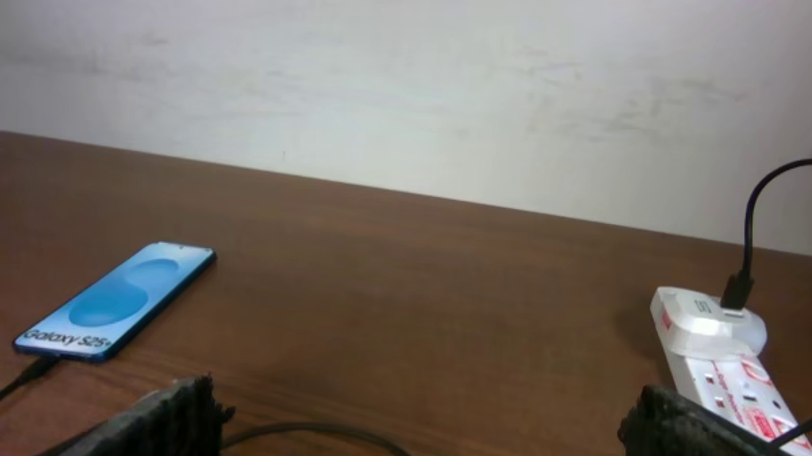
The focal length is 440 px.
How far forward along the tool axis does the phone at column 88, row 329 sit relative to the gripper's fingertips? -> 0.203 m.
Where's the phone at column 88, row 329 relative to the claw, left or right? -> Left.
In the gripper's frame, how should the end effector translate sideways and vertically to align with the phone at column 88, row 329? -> 0.265 m to the left; 0.131 m down.
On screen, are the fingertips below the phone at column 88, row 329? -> Yes.
